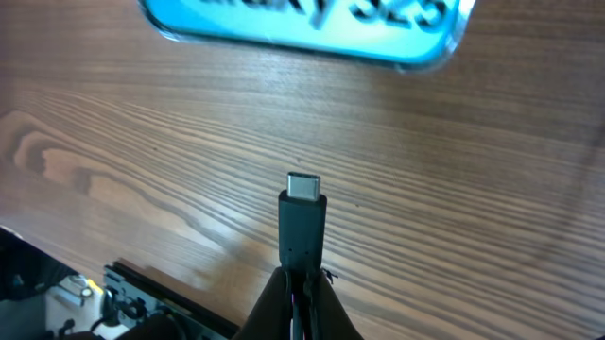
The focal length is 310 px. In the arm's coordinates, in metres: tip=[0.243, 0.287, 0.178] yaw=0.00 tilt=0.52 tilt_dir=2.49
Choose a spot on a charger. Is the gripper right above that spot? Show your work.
Charger: at (302, 212)
Spot straight below the gripper: (391, 185)
Gap right in the picture ≈ 0.005 m (as if seen from straight overhead; perspective puts the point's pixel left of the landing spot)
Gap up in the picture ≈ 0.024 m (as if seen from straight overhead; perspective puts the point's pixel below the landing spot)
Picture right, in the arm's axes = (cos(yaw), sin(yaw)) = (cos(0.00), sin(0.00)) = (1.000, 0.000)
Picture up, in the arm's axes = (-sin(yaw), cos(yaw)) = (0.000, 1.000)
Move = gap right * picture right + gap up * picture up = 0.005 * (1.000, 0.000) + 0.024 * (0.000, 1.000) = (0.005, 0.024) m
Target = tip + move = (0.243, 0.287) + (0.005, 0.024) = (0.248, 0.311) m
Distance to move = sqrt(0.005^2 + 0.024^2) = 0.025 m
Lined up (within 0.02 m)? 0.025 >= 0.02, so no
